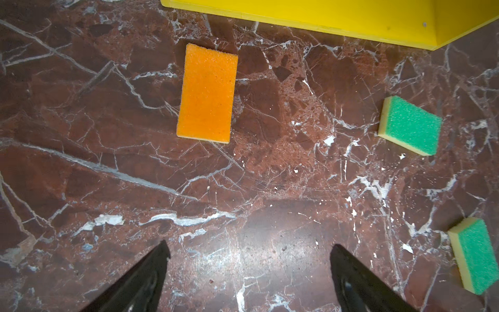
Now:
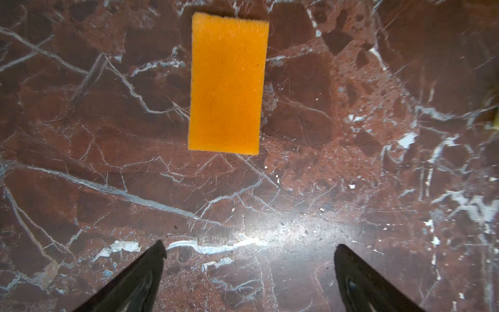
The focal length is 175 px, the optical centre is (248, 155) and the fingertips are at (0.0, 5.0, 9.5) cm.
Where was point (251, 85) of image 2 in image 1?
[225, 93]
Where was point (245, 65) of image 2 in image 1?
[222, 80]
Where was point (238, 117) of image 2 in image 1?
[216, 114]
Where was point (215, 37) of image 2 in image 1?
[202, 60]
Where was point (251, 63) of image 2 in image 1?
[225, 79]
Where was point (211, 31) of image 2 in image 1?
[199, 56]
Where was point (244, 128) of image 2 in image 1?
[220, 122]
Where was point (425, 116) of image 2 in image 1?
[338, 125]
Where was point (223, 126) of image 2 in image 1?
[204, 119]
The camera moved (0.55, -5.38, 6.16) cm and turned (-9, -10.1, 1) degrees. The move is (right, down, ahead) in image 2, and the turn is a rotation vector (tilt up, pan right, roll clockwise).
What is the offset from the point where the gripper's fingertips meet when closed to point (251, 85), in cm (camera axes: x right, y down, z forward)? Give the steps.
Same point in image 1: (225, 93)
Lens distortion: small, but non-square pixels can throw off triangulation
Depth ≈ 16.4 cm
Right of the camera ≈ 0.3 cm
Down from the camera ≈ -6.1 cm
From the fingertips = (right, down, depth) − fingertips = (0.3, -6.1, 16.4) − (0.0, 5.0, 9.5) = (0.3, -11.1, 6.9) cm
Between the fingers? no
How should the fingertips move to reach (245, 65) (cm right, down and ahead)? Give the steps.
Same point in image 1: (222, 80)
Lens distortion: small, but non-square pixels can throw off triangulation
Depth ≈ 16.2 cm
Right of the camera ≈ -0.2 cm
Down from the camera ≈ -7.8 cm
From the fingertips = (right, down, depth) − fingertips = (-0.2, -7.8, 16.2) − (0.0, 5.0, 9.5) = (-0.2, -12.8, 6.7) cm
Between the fingers? no
